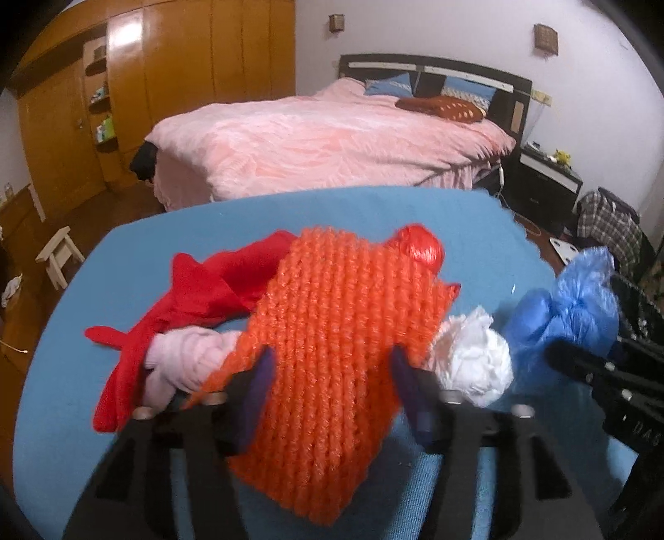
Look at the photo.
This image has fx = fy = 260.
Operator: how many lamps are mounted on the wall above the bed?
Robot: two
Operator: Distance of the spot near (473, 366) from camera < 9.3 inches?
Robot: Yes
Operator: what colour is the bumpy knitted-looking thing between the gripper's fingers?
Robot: bright orange
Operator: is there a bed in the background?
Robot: yes, there is
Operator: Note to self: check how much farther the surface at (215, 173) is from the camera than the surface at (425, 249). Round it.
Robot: Around 10 inches
